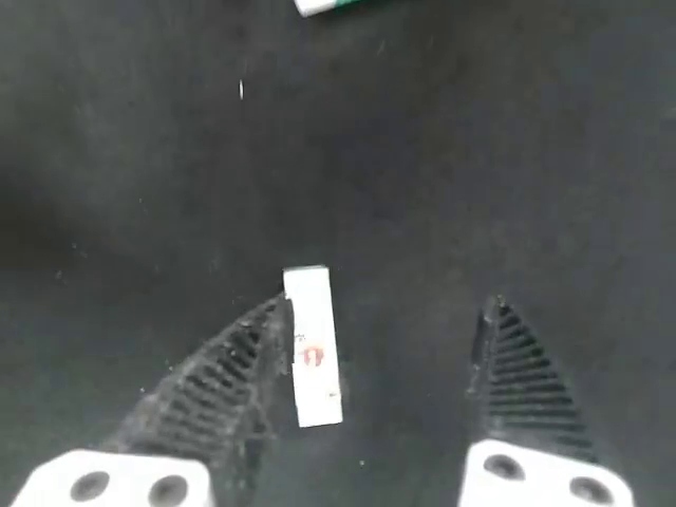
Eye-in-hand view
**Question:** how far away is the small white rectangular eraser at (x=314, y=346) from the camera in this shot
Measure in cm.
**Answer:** 18.9 cm

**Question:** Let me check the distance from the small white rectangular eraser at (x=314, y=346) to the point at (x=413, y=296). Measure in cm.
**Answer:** 4.7 cm

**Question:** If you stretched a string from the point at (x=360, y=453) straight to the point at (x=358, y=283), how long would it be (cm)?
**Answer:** 7.2 cm

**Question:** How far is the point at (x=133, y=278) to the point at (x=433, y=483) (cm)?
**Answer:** 15.2 cm

